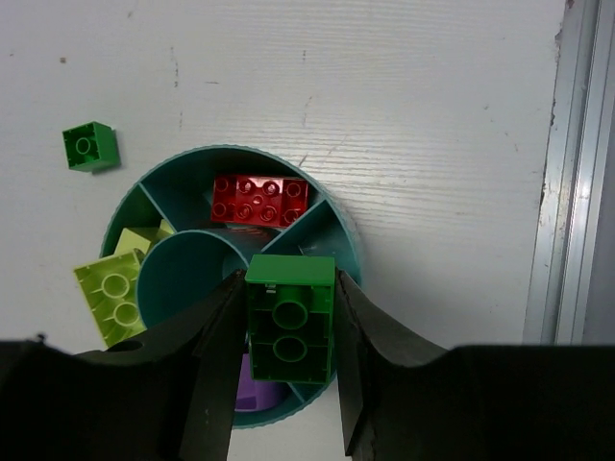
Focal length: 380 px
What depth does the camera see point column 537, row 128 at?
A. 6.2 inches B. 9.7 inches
B
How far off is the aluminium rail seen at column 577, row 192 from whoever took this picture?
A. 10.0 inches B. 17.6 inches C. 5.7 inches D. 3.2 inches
A
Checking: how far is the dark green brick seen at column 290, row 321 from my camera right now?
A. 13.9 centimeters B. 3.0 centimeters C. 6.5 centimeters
A
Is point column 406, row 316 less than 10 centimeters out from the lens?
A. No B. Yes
A
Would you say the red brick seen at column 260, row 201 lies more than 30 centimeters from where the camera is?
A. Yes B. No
B
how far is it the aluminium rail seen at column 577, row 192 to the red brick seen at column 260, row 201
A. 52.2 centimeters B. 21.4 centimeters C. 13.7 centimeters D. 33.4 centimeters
B
